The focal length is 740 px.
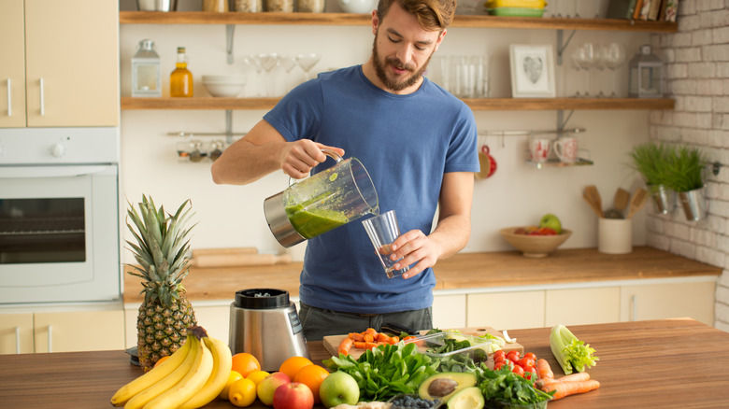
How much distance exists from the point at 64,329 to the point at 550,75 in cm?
258

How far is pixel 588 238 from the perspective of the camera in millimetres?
4090

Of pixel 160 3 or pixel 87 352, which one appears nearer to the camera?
pixel 87 352

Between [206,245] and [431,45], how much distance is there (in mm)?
2014

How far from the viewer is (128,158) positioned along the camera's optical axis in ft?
11.7

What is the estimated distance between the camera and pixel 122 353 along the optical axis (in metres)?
1.87

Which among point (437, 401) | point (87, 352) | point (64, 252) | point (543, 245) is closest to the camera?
point (437, 401)

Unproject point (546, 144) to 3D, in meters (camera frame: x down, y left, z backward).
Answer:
(-0.31, -0.94, -3.82)

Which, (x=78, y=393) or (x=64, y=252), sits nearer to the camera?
(x=78, y=393)

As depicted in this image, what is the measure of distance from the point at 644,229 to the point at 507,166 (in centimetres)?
90

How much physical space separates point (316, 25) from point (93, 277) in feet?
5.13

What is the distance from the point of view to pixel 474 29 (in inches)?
150

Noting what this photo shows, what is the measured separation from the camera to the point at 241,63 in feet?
11.8

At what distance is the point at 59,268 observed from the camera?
3107mm

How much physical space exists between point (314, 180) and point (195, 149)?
1975mm

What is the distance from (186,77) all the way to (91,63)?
0.46 metres

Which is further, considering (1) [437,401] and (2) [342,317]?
(2) [342,317]

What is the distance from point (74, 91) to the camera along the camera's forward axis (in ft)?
9.95

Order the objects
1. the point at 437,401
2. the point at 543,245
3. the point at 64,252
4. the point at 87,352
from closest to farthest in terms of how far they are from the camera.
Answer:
the point at 437,401
the point at 87,352
the point at 64,252
the point at 543,245

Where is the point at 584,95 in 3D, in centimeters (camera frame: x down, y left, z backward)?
(-58, -117, -392)

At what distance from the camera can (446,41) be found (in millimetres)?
3773

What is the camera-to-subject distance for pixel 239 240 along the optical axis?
3.72 m

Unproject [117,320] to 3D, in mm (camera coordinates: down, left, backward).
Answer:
(482, 1025, -3070)
